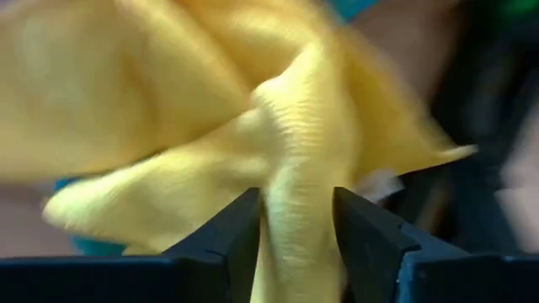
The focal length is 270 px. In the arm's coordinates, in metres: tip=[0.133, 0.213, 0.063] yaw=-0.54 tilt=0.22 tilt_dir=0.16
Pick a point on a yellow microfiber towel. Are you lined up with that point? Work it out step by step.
Yellow microfiber towel: at (195, 100)
Going straight down, the gripper lands at: (300, 198)
Gap right in the image ≈ -0.041 m
Gap up in the image ≈ 0.038 m
Image right, in the arm's axes = (cos(yaw), sin(yaw)) = (cos(-0.54), sin(-0.54)) = (0.858, -0.514)
Image up, in the arm's axes = (-sin(yaw), cos(yaw)) = (0.514, 0.858)
Move = gap right * image right + gap up * image up = -0.041 * (0.858, -0.514) + 0.038 * (0.514, 0.858) = (-0.016, 0.054) m
Target = tip + move = (0.133, 0.213) + (-0.016, 0.054) = (0.117, 0.267) m
Distance to move = sqrt((-0.016)^2 + 0.054^2) = 0.056 m
Lined up (within 0.02 m)? 0.056 >= 0.02, so no
